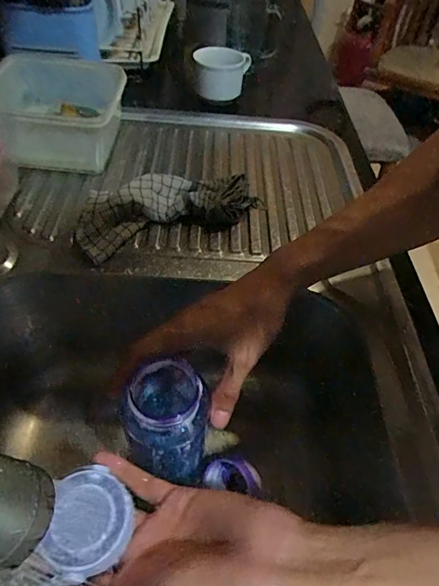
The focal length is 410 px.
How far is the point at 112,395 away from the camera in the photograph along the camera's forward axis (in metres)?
0.543

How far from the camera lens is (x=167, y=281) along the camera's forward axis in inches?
17.97

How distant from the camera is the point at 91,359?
51.6 centimetres

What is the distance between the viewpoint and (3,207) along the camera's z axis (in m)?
0.481

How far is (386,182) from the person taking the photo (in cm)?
37.0

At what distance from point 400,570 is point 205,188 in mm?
426

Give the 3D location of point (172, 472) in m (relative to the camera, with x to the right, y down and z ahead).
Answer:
(-0.055, 0.208, 0.477)

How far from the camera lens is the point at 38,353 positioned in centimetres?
49.0

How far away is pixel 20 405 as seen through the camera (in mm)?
503

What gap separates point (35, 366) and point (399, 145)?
1.341m

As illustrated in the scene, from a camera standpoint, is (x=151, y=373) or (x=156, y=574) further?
(x=151, y=373)

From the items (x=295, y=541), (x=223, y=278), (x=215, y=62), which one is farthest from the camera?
(x=215, y=62)

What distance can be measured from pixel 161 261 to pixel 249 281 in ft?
0.409

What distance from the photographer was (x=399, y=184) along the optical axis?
1.190 ft

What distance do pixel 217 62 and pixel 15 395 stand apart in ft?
1.883

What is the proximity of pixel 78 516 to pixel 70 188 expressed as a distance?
38.7cm

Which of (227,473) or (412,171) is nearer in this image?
(412,171)

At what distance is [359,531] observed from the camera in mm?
233

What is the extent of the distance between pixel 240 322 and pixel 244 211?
196mm

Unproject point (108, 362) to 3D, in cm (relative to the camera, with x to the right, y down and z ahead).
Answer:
(-14.1, 8.8, 52.5)

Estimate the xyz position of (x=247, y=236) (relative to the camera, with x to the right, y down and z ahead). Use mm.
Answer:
(34, -68, 497)

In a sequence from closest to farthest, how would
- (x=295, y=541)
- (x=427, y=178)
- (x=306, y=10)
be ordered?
(x=295, y=541)
(x=427, y=178)
(x=306, y=10)
